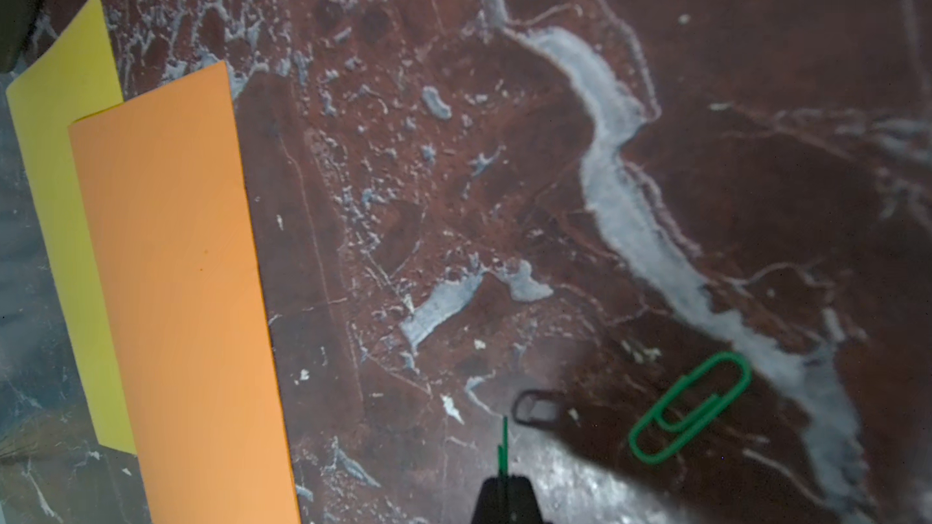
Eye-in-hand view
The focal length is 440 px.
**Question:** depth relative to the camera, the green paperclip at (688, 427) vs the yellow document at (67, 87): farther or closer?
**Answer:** closer

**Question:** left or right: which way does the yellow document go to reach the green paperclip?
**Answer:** right

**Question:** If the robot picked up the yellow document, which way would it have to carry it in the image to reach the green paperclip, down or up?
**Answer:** down

